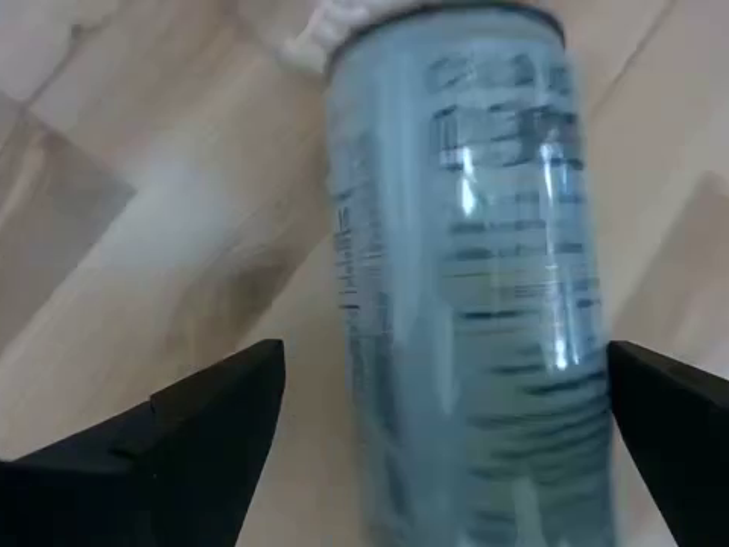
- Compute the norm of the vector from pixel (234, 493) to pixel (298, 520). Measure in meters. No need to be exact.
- 0.06 m
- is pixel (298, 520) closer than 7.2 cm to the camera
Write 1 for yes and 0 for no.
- 0
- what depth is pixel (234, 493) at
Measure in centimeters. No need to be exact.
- 8 cm
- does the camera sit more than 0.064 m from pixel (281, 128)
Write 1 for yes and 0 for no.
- 1
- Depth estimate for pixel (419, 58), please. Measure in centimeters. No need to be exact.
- 9 cm
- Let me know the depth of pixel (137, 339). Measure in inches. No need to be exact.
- 5 in
